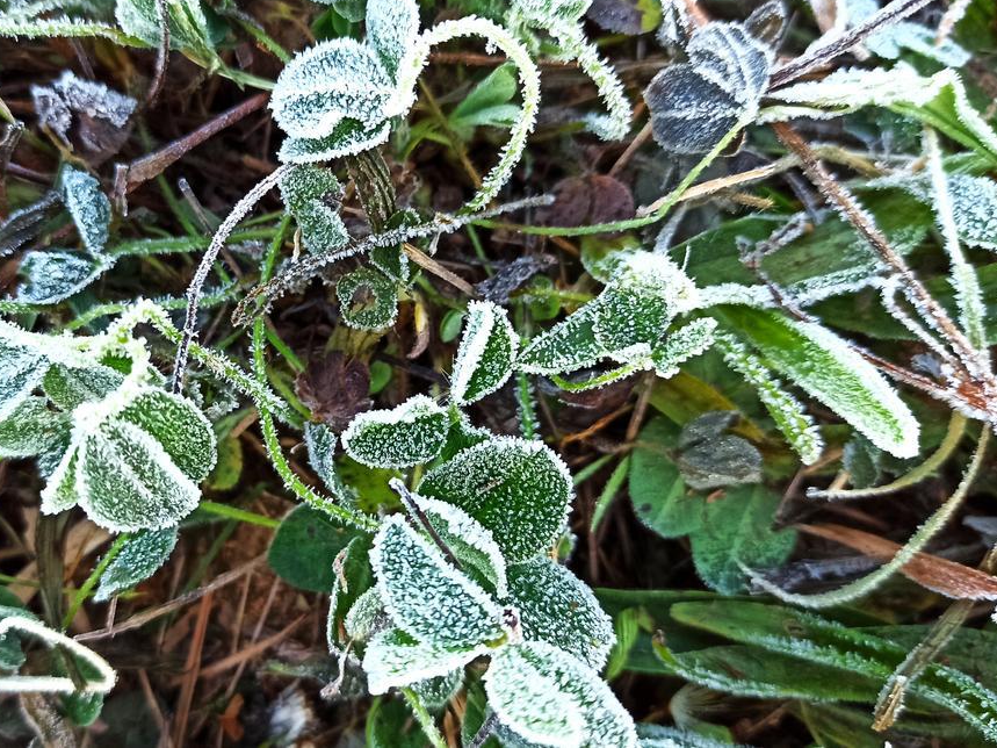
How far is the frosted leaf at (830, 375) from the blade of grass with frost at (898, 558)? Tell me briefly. Best guess: 2.9 centimetres.
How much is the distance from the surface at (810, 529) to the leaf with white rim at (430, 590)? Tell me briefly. Around 6.6 centimetres, point to point.
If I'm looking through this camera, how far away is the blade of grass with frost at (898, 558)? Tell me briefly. Close to 17.1 centimetres.
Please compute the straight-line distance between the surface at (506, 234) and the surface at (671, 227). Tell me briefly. Estimated: 2.3 centimetres.
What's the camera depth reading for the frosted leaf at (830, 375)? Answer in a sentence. Its depth is about 16.3 centimetres.
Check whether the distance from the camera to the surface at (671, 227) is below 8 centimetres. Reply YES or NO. NO
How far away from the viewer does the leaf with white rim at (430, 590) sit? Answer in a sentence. It's roughly 14.3 centimetres from the lens.
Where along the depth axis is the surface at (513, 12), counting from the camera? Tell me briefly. 16.4 centimetres or so.
